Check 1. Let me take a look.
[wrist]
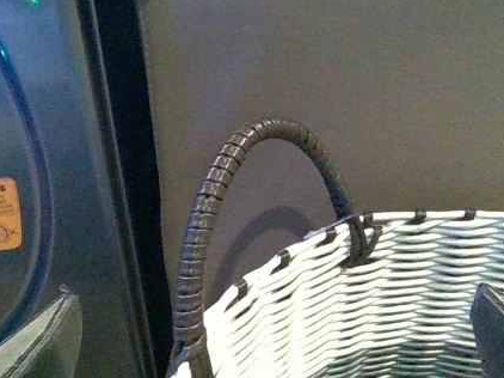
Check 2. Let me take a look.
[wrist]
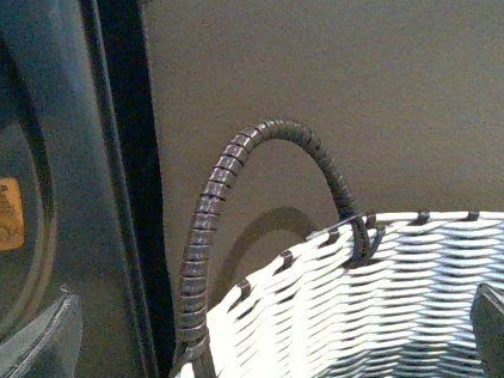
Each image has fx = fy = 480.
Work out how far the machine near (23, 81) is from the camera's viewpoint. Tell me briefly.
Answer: About 28.6 cm.
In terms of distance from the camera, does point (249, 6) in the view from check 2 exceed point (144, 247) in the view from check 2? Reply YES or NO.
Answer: NO
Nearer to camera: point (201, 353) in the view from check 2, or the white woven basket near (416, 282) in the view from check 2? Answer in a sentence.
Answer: Pretty sure it's point (201, 353) in the view from check 2.
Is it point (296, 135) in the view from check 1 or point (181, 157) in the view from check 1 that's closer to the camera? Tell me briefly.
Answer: Point (296, 135) in the view from check 1, I think.
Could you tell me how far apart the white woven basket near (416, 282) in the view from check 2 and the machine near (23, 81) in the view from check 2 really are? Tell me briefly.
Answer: About 28.8 cm, straight-line.
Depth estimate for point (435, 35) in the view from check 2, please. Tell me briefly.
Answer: 29.2 cm, roughly.
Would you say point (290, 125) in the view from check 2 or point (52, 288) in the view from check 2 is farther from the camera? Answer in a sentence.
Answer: Point (52, 288) in the view from check 2 is further away.
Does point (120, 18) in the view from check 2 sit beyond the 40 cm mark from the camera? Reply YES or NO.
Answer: NO
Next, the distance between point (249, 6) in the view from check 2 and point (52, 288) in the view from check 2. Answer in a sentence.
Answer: My estimate is 25.7 cm.
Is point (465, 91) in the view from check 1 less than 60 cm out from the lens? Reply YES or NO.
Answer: YES
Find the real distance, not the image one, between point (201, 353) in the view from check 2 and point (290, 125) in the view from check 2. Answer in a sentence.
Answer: I get 11.6 cm.
